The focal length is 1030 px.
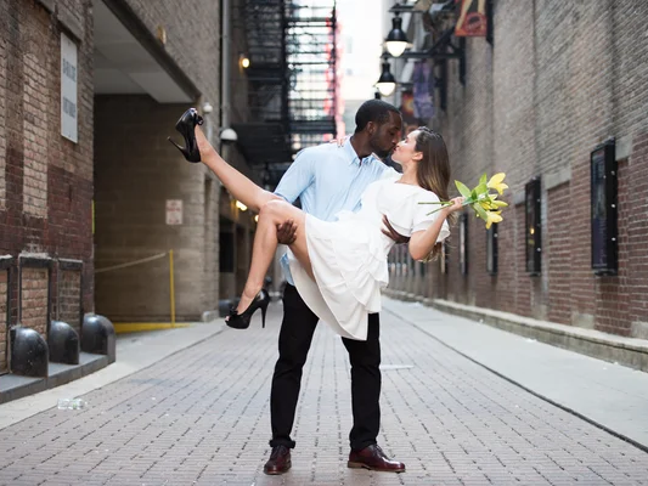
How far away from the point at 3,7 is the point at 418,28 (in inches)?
1293

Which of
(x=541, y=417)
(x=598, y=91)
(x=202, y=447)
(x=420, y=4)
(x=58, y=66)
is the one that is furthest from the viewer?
(x=420, y=4)

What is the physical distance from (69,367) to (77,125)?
3240 mm

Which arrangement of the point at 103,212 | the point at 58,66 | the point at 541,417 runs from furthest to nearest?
1. the point at 103,212
2. the point at 58,66
3. the point at 541,417

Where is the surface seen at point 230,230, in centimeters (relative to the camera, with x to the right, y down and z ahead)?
(-290, -40, 3196)

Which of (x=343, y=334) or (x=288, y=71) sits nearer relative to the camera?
(x=343, y=334)

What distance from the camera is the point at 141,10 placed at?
15651mm

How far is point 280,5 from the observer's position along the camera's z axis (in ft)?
91.1

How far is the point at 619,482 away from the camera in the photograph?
17.9 feet

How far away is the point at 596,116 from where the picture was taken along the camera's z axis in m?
14.3

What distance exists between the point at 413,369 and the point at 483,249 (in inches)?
548

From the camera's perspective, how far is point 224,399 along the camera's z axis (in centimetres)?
925

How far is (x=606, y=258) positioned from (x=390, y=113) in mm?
8391

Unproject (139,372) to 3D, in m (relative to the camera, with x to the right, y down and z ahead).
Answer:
(-2.12, 1.49, 11.83)

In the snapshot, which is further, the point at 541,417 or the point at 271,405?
the point at 541,417

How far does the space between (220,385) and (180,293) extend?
1240 cm

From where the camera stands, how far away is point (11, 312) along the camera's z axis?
9.75m

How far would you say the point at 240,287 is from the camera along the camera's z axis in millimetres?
36864

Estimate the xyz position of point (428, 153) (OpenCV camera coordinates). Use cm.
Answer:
(59, -50, 579)

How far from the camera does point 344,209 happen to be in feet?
19.1

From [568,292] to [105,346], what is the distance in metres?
7.66

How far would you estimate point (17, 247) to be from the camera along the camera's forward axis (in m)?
9.96

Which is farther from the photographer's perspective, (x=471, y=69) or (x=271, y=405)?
(x=471, y=69)
